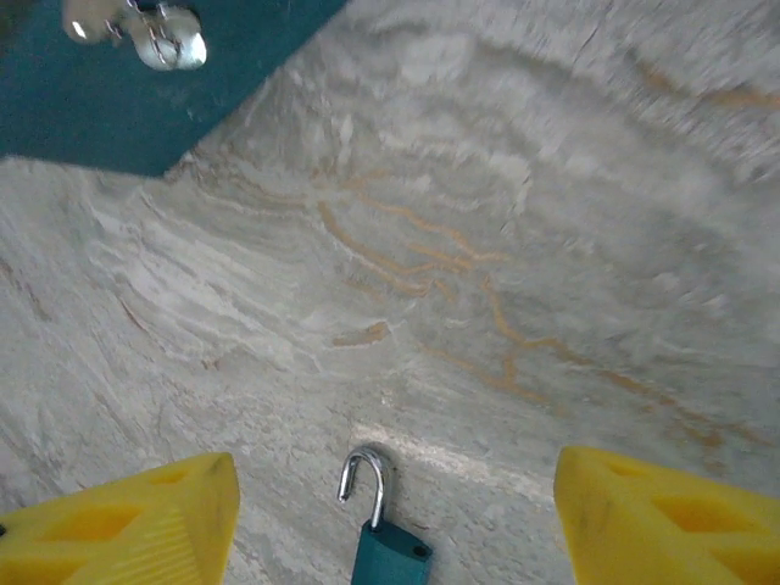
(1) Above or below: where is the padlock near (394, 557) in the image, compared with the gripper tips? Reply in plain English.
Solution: The padlock near (394, 557) appears below the gripper tips in the image.
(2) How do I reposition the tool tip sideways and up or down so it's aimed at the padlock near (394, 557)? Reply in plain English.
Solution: Move 0.000 m left and 0.071 m down.
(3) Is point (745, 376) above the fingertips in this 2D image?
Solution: Yes.
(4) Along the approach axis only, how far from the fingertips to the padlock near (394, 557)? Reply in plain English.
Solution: 0.031 m in the pointing direction.
